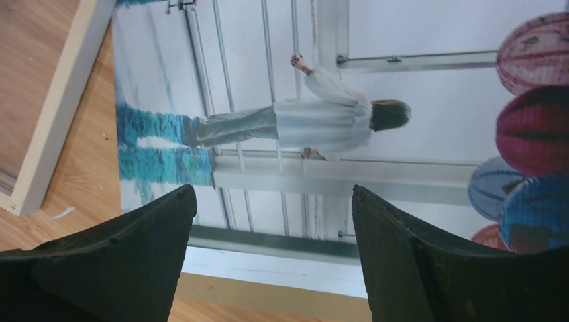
Input: For the pane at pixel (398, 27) to be kept by the crop, which half of the frame should be trimmed off, left or right?
Output: left
Input: Should the camera pan right to bring the pane to the centre of the shot?
Output: yes
Input: In the camera's view, which direction should the gripper travel to reach the white strip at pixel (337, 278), left or right?
Output: right
Input: Would at least one of these be false in the camera view: 'the white strip is right of the gripper', 'the gripper is left of the white strip'?
Output: no
